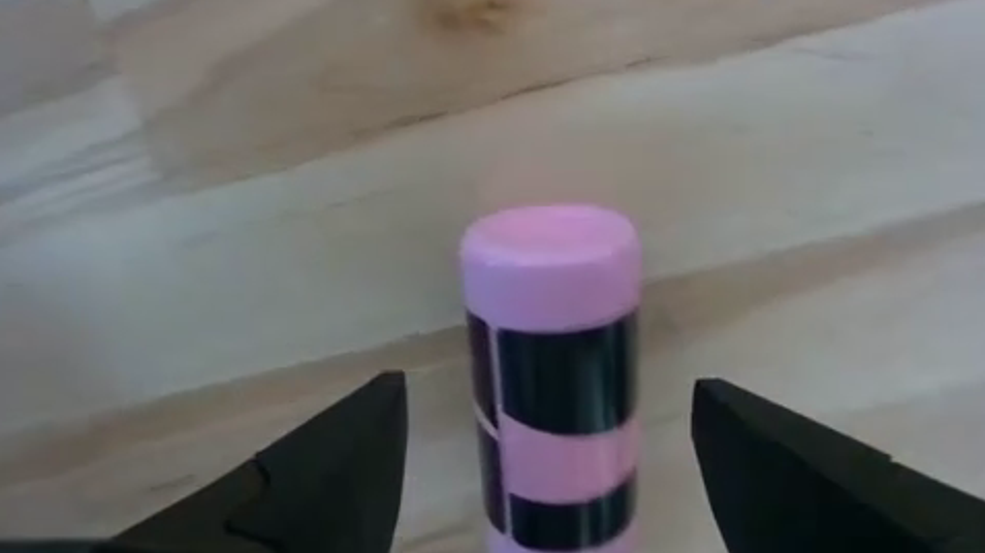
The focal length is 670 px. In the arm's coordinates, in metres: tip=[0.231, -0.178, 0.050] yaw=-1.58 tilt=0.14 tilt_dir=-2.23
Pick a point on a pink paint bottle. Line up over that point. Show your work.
Pink paint bottle: at (546, 405)
Where the gripper would land: (542, 370)
Error right in the picture: about 0.000 m
Error up in the picture: about -0.007 m
Picture right, in the arm's axes = (cos(yaw), sin(yaw)) = (cos(-1.58), sin(-1.58)) = (-0.009, -1.000)
Picture up, in the arm's axes = (-sin(yaw), cos(yaw)) = (1.000, -0.009)
Move = error right * picture right + error up * picture up = 0.000 * (-0.009, -1.000) + (-0.007) * (1.000, -0.009) = (-0.007, 0.000) m
New position = tip + move = (0.231, -0.178) + (-0.007, 0.000) = (0.224, -0.178) m
Distance to move = sqrt((-0.007)^2 + 0.000^2) = 0.007 m
Lined up before the move (within 0.02 m)? 0.007 < 0.02, so yes
